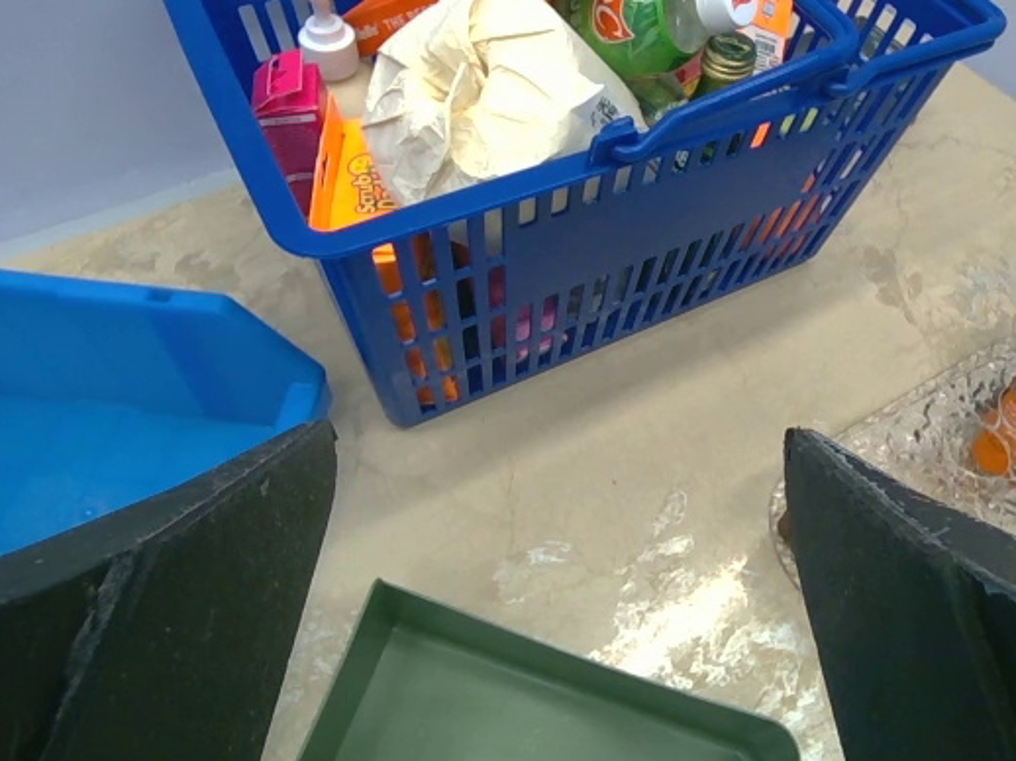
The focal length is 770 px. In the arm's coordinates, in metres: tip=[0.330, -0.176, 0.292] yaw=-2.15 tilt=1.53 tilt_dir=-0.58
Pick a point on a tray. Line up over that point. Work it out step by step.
Tray: pixel (444, 697)
Going straight down, the gripper lands at: (535, 737)
Error right in the picture: about -0.045 m
Error up in the picture: about 0.017 m
Picture right, in the arm's axes = (cos(yaw), sin(yaw)) = (cos(-2.15), sin(-2.15)) = (-0.547, -0.837)
Picture up, in the arm's axes = (-sin(yaw), cos(yaw)) = (0.837, -0.547)
Move = error right * picture right + error up * picture up = -0.045 * (-0.547, -0.837) + 0.017 * (0.837, -0.547) = (0.039, 0.028) m
New position = tip + move = (0.330, -0.176) + (0.039, 0.028) = (0.369, -0.148) m
Length of the move = sqrt(0.039^2 + 0.028^2) = 0.048 m
Already lined up (within 0.02 m)? 0.048 >= 0.02, so no
